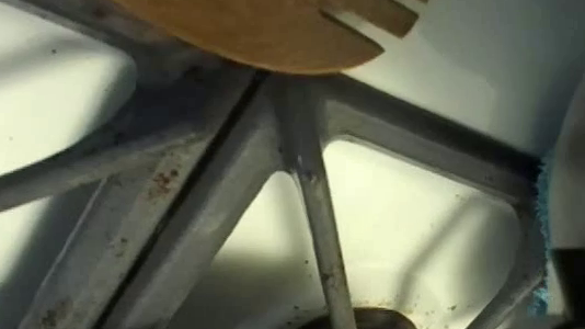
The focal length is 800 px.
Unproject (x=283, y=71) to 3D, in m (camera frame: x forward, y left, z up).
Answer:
(0.217, 0.002, 0.024)

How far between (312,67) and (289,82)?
1.0cm

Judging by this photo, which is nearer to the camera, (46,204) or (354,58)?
(354,58)

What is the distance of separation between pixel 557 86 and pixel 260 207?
0.112m

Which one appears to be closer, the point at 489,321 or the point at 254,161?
the point at 254,161

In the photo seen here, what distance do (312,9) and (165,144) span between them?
0.158 feet

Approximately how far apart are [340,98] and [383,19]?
0.093 ft

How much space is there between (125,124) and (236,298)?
0.129 m

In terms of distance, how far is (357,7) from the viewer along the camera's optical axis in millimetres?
204

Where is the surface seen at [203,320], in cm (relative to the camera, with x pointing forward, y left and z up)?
(31.7, 3.3, -6.0)

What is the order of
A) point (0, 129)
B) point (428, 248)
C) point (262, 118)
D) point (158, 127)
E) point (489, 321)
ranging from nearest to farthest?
point (158, 127)
point (262, 118)
point (0, 129)
point (489, 321)
point (428, 248)

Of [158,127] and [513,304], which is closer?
[158,127]

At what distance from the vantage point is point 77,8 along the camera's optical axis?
0.648 ft

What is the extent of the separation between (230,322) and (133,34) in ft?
0.490

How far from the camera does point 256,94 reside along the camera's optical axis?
221mm

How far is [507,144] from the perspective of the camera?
0.258 metres

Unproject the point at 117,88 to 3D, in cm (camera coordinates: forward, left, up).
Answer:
(24.3, 4.8, 2.1)

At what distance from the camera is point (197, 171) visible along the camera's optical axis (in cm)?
24.0

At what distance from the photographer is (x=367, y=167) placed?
28.6cm

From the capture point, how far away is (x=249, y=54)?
0.205 meters

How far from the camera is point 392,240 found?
1.025ft

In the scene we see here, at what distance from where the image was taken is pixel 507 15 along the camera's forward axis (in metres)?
0.230

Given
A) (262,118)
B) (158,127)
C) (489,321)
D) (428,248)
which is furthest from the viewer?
(428,248)
